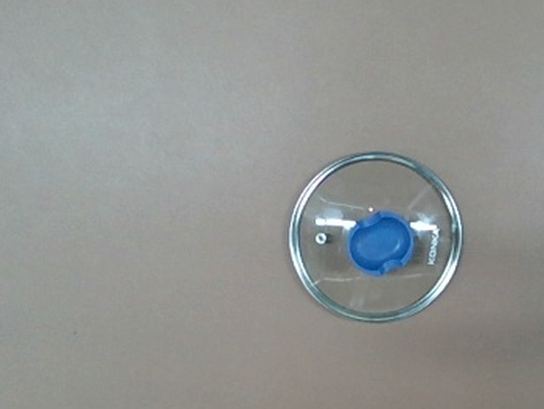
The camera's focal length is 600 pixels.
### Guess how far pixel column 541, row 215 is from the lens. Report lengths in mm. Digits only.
586

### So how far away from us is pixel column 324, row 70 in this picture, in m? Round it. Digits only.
0.60

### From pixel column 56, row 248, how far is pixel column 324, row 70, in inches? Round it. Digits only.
13

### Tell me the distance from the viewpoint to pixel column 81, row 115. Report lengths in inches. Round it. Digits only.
25

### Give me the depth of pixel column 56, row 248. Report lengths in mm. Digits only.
638

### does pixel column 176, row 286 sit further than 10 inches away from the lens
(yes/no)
Yes.

